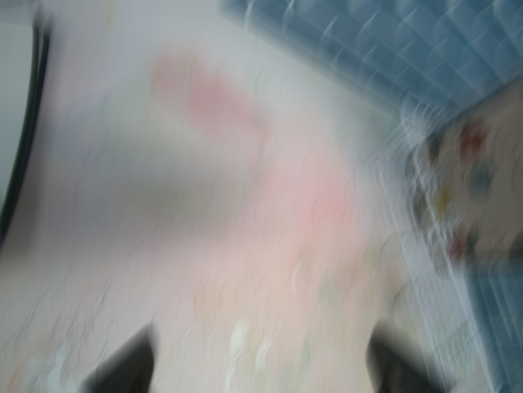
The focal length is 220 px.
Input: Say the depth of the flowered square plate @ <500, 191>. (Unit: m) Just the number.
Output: 0.338
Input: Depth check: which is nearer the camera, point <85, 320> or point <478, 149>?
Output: point <85, 320>
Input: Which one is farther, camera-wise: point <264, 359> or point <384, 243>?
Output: point <384, 243>
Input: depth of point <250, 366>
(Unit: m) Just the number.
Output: 0.226
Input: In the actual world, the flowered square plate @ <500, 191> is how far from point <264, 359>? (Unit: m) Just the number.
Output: 0.417
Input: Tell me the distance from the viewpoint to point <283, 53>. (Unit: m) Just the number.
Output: 0.420
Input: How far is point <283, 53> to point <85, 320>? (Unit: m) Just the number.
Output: 0.455
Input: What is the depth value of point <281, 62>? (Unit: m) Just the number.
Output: 0.408
